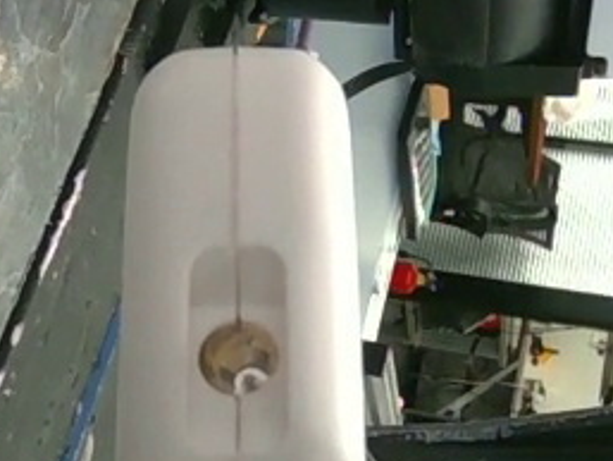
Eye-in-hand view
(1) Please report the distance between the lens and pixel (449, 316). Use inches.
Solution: 184.9 in.
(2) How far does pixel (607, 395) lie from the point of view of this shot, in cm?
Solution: 458.9 cm.
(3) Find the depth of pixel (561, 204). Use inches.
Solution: 172.2 in.
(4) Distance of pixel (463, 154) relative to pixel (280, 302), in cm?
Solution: 422.9 cm.
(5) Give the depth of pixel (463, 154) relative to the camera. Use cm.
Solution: 423.8 cm.
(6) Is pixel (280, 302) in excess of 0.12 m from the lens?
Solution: No.
